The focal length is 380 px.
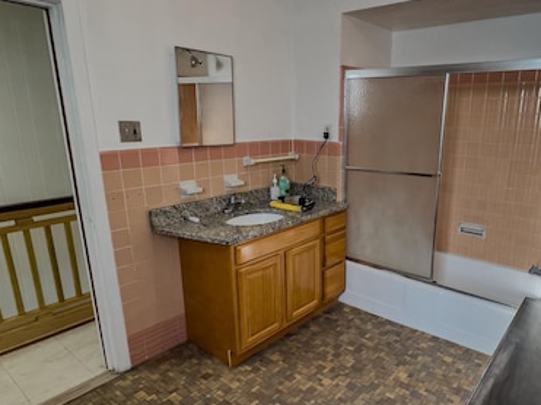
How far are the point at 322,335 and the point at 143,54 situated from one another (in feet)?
6.67

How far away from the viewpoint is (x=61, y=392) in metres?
2.25

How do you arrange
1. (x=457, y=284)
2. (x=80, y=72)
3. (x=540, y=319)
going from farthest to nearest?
(x=457, y=284), (x=80, y=72), (x=540, y=319)

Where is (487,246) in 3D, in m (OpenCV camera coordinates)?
(1.75, 0.36, 2.76)

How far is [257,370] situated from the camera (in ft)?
7.36

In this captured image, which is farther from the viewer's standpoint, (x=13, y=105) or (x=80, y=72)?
(x=13, y=105)

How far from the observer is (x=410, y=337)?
2.45 m

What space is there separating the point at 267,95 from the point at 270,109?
0.35 ft

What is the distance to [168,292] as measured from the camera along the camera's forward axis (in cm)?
248

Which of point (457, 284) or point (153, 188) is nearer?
point (153, 188)

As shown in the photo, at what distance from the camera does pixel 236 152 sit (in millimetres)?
2699

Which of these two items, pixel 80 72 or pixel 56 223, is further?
pixel 56 223

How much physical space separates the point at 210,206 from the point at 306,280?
81cm

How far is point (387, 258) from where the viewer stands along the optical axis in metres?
2.68

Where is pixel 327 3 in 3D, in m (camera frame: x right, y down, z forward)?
(0.43, -1.39, 2.65)

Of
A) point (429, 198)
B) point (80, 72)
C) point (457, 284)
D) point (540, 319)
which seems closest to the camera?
point (540, 319)

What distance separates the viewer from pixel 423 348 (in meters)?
2.31

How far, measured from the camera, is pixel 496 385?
0.93m

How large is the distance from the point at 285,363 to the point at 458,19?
2.66 m

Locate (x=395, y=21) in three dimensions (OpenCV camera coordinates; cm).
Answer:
(96, -135, 273)

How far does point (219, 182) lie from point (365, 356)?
1.48 meters

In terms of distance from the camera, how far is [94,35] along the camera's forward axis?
2.04 metres

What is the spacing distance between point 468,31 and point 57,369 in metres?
3.56
